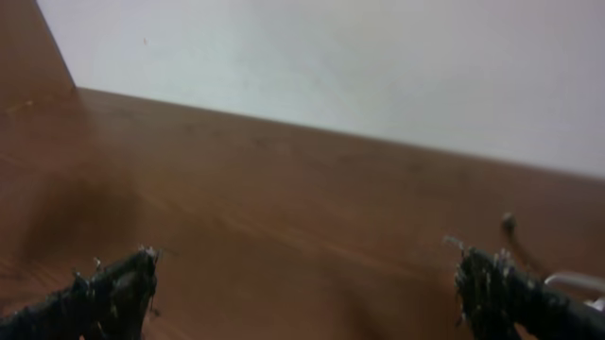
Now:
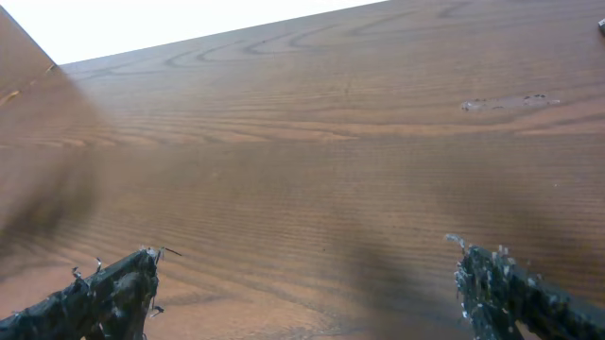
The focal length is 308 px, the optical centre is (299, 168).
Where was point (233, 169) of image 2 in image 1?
[232, 252]
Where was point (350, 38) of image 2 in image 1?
[338, 162]
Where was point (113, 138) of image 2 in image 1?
[129, 188]
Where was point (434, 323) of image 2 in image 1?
out of view
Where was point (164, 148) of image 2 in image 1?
[175, 214]
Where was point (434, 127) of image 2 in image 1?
[383, 261]
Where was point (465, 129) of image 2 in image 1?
[403, 268]
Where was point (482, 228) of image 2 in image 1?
out of view
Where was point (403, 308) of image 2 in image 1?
out of view
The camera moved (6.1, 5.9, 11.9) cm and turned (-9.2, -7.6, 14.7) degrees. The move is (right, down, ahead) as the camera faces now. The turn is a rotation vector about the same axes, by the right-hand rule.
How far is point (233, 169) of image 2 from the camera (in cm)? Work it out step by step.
Match in image 1: (232, 252)
Lens distortion: small
With the camera's turn undone = (232, 252) rotated by (9.2, 7.6, -14.7) degrees = (291, 209)
Shift in x = 291 - 233 = 58 px
Pixels from centre = 291 - 299 = -8 px
Depth = (focal length · move right - pixels from centre · move ahead) / shift = (308 · 6.1 - (-8) · 11.9) / 58 = (1878.8 - (-95.2)) / 58 = 1974 / 58 = 34.0 cm
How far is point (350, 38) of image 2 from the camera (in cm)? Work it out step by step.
Match in image 1: (338, 162)
Lens distortion: small
With the camera's turn undone = (338, 162) rotated by (9.2, 7.6, -14.7) degrees = (372, 96)
Shift in y = 96 - 38 = 58 px
Pixels from centre = 96 - 168 = -72 px
Depth = (focal length · move down - pixels from centre · move ahead) / shift = (308 · 5.9 - (-72) · 11.9) / 58 = (1817.2 - (-856.8)) / 58 = 2674 / 58 = 46.1 cm
